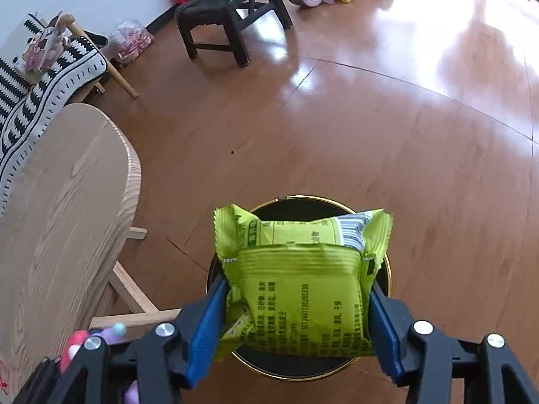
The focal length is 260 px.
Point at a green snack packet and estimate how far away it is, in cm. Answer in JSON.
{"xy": [298, 295], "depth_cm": 9.4}
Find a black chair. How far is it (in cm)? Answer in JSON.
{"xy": [225, 7], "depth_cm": 72.3}
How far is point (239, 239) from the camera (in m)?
0.11
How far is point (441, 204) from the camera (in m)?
0.57
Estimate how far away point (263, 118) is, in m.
0.80
